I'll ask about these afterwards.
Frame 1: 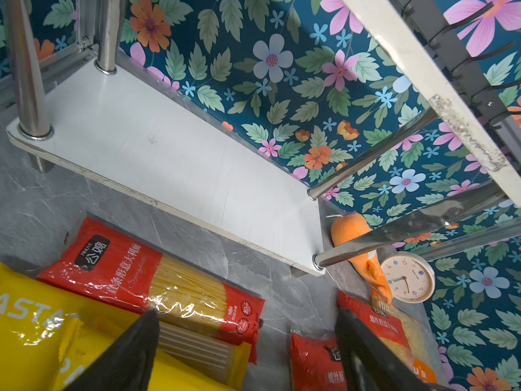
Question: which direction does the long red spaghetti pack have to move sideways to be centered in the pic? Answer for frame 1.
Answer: Right.

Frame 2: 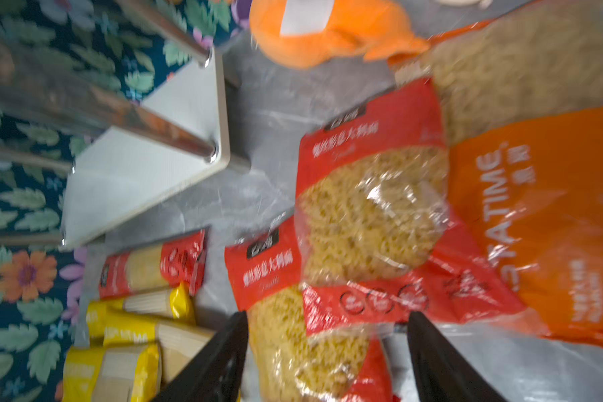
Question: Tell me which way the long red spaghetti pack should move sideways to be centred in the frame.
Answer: Left.

